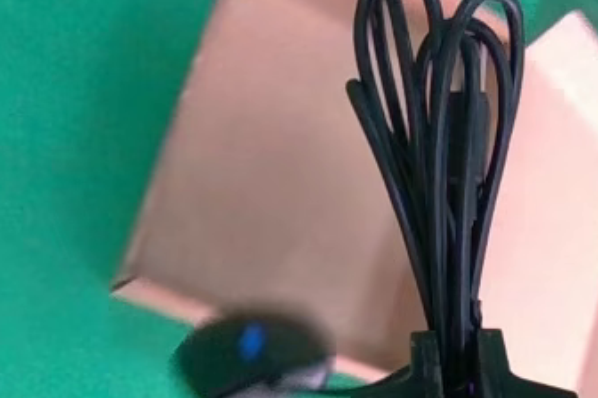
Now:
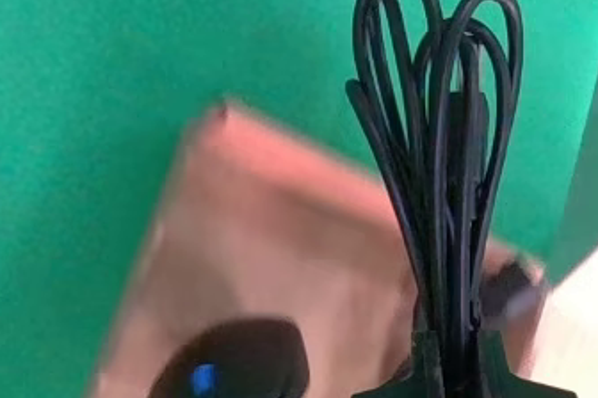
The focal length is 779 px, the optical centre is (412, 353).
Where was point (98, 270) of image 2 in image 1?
[178, 22]
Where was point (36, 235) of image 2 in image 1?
out of view
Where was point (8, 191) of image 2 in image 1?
out of view
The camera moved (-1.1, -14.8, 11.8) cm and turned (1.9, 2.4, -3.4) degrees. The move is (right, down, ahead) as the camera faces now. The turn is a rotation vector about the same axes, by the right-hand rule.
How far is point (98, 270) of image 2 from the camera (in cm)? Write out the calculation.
Same point in image 1: (178, 22)
Lens distortion: small
Without the rotation = (178, 22) rotated by (-1.9, -2.4, 3.4) degrees = (165, 34)
Shift in y = 34 - 270 = -236 px
Pixels from centre = 34 - 353 = -319 px
Depth = (focal length * move down - pixels from centre * move ahead) / shift = (779 * (-14.8) - (-319) * 11.8) / (-236) = (-11529.2 - (-3764.2)) / (-236) = -7765 / (-236) = 32.9 cm
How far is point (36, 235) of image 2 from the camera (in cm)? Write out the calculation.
Same point in image 1: out of view, so can't triangulate
Depth: about 31.2 cm
